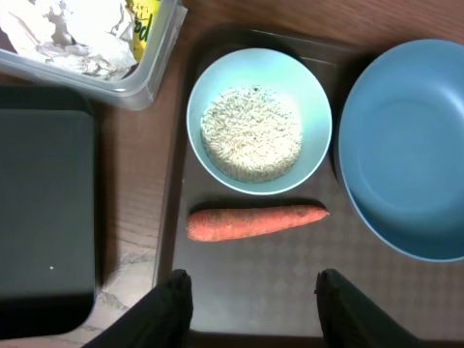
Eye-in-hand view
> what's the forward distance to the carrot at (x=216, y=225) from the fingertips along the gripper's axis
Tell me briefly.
About 5.8 in along the axis.
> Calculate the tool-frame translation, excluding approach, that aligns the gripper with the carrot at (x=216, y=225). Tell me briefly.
Go 1.2 in left and 3.3 in down.
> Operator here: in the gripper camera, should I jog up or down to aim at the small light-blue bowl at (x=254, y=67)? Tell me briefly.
Shift up.
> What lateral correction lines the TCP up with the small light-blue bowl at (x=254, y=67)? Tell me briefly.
Should be 0.1 in right.
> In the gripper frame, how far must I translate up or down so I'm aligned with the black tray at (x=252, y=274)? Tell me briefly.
Shift 5.6 in down.
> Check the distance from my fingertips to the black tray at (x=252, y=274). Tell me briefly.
approx 8.2 in
